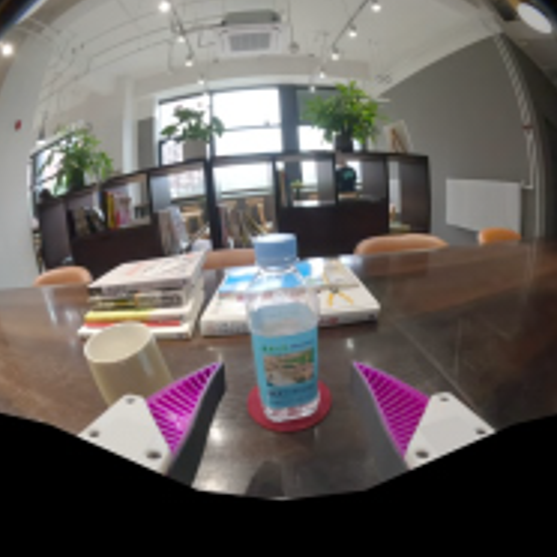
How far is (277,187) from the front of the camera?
1.428 meters

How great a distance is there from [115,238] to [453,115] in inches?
170.35

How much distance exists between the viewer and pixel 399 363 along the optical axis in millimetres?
291

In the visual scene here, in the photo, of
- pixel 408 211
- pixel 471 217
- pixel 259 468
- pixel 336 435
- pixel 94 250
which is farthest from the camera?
pixel 471 217

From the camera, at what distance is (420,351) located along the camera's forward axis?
30.3 cm

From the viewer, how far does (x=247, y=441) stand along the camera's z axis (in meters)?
0.208

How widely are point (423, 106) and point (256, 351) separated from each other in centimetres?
486.0

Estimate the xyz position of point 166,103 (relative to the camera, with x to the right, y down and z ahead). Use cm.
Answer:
(-283.7, -430.1, 497.3)

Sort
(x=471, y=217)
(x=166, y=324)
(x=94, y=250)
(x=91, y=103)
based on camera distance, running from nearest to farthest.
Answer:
(x=166, y=324)
(x=94, y=250)
(x=471, y=217)
(x=91, y=103)

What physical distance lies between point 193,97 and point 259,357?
6871 millimetres

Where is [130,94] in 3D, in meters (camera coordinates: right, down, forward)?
(-3.540, -4.247, 4.197)

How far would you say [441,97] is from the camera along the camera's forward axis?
104.48 inches

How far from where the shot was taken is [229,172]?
18.089ft

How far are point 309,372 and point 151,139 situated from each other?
6732mm

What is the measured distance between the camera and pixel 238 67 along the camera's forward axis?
4.338 m

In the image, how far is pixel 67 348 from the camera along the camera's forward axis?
1.125 ft

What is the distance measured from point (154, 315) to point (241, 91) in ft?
21.386

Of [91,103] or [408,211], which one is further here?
[91,103]

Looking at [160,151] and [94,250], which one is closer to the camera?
[94,250]

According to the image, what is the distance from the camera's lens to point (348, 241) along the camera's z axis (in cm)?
161.9

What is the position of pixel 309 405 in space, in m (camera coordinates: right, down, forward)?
(0.028, 0.118, 0.221)

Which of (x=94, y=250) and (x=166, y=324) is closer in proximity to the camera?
(x=166, y=324)

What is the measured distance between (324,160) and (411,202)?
2.737 ft
